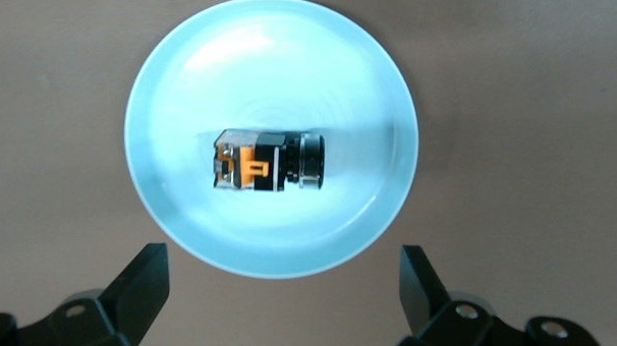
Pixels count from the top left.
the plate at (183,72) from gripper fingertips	6 in
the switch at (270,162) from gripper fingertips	3 in
